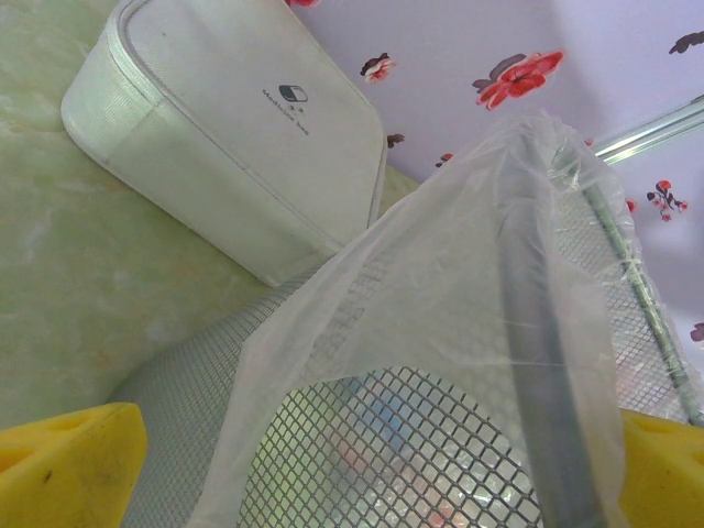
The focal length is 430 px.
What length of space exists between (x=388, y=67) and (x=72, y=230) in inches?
16.21

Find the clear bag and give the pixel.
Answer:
[440, 276]

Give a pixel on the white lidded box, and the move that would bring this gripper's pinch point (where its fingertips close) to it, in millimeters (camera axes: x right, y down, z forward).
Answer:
[221,132], offset (-92, -121, 206)

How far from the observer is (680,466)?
0.066 meters

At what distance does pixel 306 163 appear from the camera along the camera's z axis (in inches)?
14.47

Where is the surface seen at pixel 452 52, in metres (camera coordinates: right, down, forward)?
(0.125, -0.263, 0.534)

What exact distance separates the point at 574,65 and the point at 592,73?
0.038m

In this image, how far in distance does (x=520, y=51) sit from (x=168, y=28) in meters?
0.439

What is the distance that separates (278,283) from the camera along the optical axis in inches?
15.78

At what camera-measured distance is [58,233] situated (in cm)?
28.4

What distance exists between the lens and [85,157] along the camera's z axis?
31.5 cm

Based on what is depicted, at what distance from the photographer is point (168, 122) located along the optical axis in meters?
0.282

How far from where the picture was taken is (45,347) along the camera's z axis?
10.12 inches

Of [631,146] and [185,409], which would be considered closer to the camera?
[185,409]

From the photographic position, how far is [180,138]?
0.289 meters

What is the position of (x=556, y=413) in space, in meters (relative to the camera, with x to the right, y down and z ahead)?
(0.033, 0.024, 0.070)

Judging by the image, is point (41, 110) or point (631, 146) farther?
point (631, 146)

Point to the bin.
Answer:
[440,441]

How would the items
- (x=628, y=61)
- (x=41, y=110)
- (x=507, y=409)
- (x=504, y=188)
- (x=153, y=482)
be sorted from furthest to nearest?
(x=628, y=61)
(x=41, y=110)
(x=153, y=482)
(x=504, y=188)
(x=507, y=409)

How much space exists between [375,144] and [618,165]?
53.6 cm
